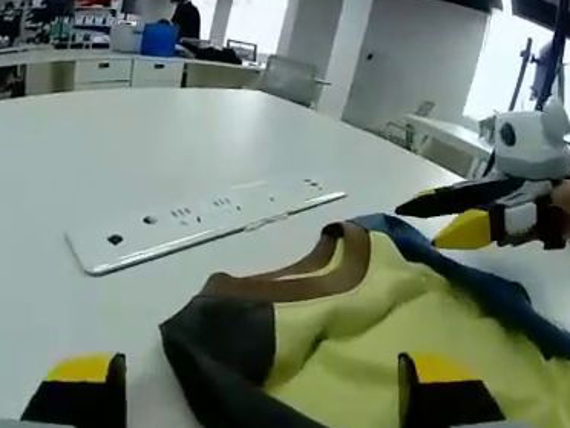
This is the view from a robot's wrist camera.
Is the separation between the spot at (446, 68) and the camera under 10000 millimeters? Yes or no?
yes

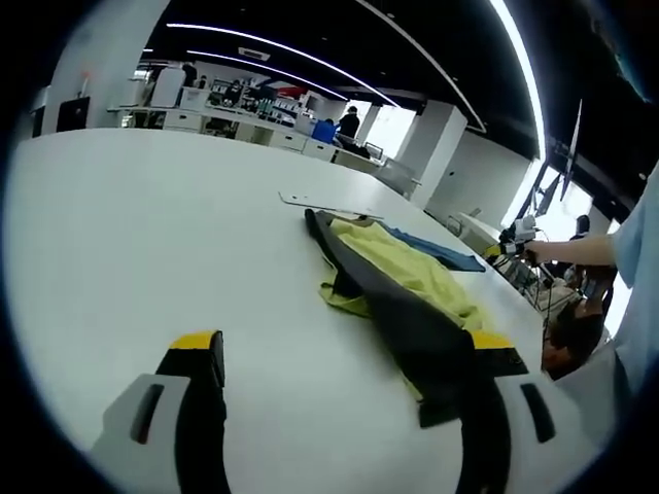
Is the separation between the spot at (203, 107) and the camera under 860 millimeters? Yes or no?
no

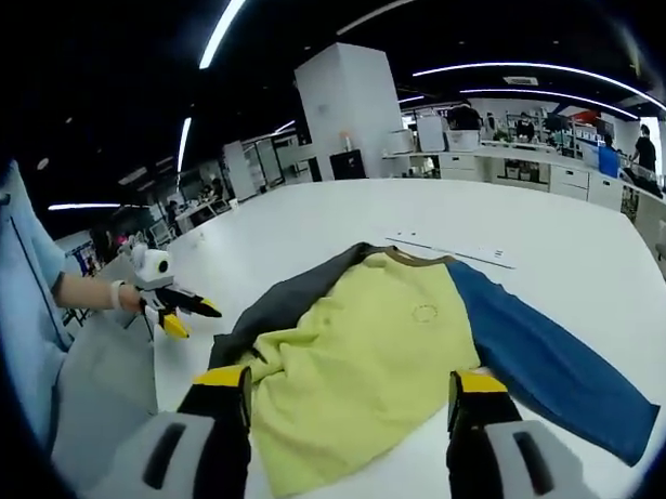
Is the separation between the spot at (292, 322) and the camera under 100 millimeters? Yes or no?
no

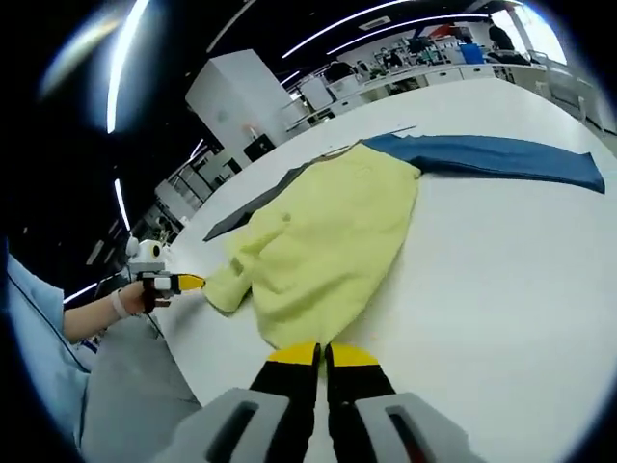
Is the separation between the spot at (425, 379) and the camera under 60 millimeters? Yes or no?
no

